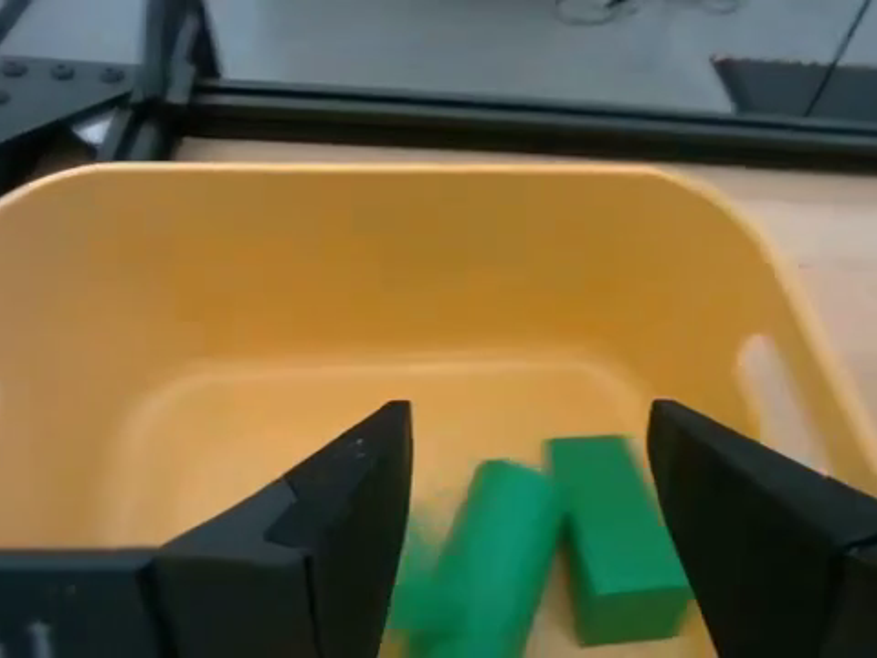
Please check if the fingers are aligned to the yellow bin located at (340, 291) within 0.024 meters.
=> Nope
